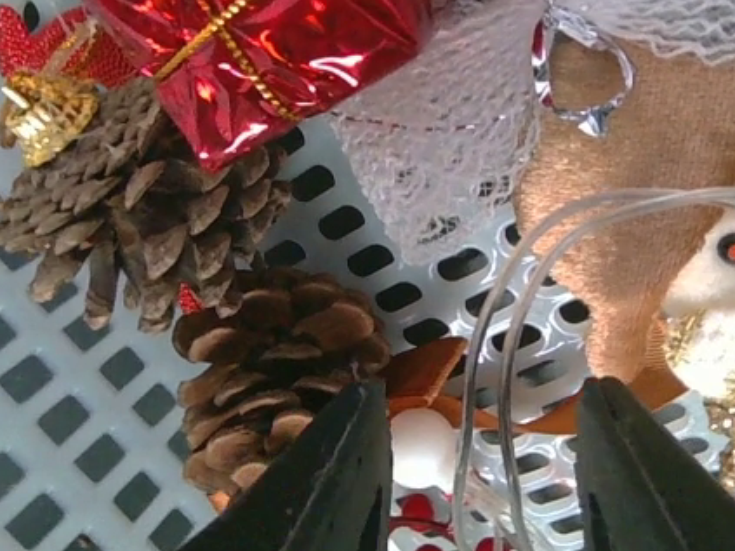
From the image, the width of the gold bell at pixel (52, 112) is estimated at 1.2 cm.
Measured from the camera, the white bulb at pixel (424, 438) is 13.4 cm away.
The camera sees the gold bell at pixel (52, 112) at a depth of 9.6 cm.
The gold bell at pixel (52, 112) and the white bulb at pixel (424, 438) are 8.8 cm apart.
